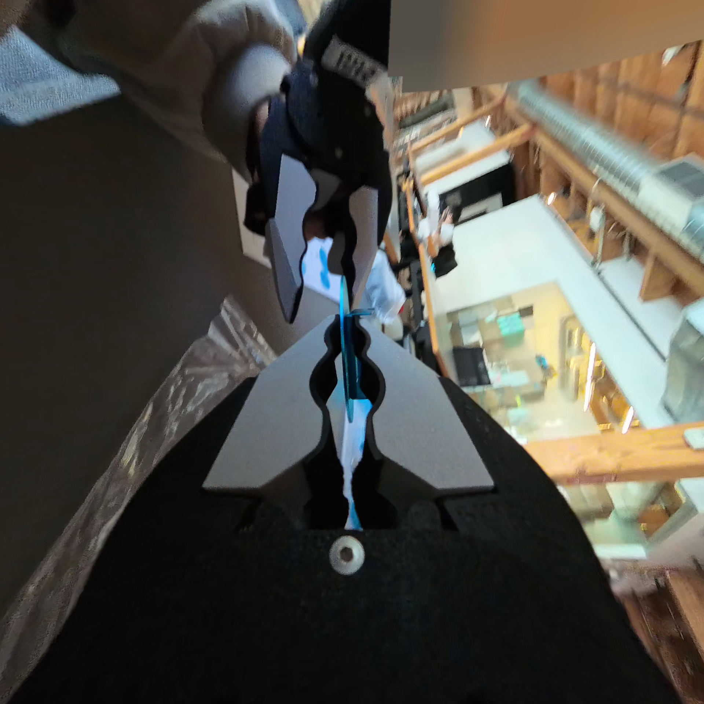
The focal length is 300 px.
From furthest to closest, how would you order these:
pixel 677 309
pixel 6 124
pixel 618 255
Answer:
pixel 618 255, pixel 677 309, pixel 6 124

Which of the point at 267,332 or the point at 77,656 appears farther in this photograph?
the point at 267,332

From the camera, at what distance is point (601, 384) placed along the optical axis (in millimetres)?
4000

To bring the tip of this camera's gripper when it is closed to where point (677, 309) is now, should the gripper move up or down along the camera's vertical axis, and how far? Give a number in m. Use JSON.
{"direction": "up", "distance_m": 0.537}

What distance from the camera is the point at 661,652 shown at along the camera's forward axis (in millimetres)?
4958

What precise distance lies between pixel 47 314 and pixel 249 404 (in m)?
0.180

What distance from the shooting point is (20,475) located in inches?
5.94

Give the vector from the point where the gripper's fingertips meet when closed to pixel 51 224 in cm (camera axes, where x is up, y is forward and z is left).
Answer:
(6.6, 3.6, 19.1)

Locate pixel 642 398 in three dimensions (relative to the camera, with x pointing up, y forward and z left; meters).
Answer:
(-0.546, 3.476, -3.420)

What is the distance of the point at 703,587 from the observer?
15.108 ft

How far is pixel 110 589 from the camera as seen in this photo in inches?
1.93

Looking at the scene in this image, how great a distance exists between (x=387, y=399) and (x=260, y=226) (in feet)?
0.607

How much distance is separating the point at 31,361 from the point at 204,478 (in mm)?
177

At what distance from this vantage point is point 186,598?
0.045 metres

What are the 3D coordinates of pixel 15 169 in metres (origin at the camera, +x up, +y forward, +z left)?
(0.111, 0.179, 0.204)

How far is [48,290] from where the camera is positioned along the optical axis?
17.9 centimetres

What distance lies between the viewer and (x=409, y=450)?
72mm

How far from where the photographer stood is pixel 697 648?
463.9 cm

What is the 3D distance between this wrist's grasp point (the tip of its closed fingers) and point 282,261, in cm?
6.9

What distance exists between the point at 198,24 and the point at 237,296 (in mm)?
205

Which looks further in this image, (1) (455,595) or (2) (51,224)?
(2) (51,224)

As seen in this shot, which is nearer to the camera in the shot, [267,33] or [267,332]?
[267,33]

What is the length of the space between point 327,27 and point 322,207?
9.9 centimetres

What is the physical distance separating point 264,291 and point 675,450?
2857 millimetres

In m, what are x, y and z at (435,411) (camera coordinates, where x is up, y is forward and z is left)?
(-0.017, 0.083, -0.023)

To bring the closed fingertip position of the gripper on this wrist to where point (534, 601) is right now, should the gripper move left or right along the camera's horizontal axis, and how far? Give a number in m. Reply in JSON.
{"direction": "right", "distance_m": 0.028}

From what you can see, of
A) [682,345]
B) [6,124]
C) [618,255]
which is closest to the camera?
[6,124]
